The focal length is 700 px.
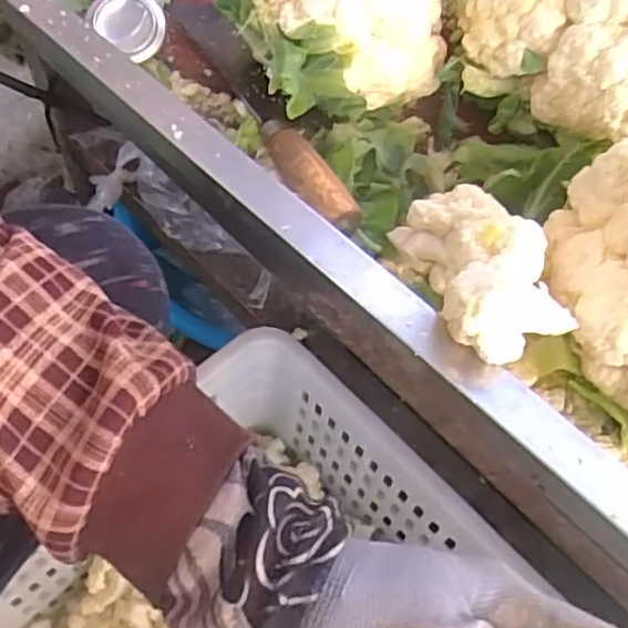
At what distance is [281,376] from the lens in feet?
2.078

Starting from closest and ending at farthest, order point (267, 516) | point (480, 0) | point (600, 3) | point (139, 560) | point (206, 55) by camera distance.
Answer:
point (267, 516) → point (139, 560) → point (600, 3) → point (480, 0) → point (206, 55)

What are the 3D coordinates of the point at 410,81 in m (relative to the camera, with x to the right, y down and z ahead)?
(0.069, -0.166, 0.484)

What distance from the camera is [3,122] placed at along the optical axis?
3.045ft

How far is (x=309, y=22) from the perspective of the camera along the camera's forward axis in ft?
1.458

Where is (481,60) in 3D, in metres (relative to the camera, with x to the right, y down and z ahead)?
(0.117, -0.178, 0.474)

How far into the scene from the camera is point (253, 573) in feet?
0.809

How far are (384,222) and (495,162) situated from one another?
10.9 centimetres

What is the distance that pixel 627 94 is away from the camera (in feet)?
1.391

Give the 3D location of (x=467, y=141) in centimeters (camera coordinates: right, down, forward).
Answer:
(11.8, -13.3, 52.5)

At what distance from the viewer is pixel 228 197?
0.435 meters

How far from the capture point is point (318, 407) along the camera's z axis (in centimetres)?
63.1

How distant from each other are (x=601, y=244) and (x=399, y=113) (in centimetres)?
20.5

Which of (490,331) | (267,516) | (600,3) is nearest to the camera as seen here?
(267,516)

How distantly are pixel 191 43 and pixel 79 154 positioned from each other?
0.773 feet

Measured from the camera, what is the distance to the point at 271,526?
0.254 m

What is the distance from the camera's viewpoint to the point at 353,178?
49.3cm

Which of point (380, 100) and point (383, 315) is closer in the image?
point (383, 315)

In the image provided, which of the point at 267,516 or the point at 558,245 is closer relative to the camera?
the point at 267,516

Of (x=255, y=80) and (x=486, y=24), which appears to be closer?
(x=486, y=24)

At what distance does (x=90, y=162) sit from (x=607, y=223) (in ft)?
1.749

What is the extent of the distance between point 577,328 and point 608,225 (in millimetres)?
63

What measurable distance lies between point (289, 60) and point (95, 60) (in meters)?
0.148
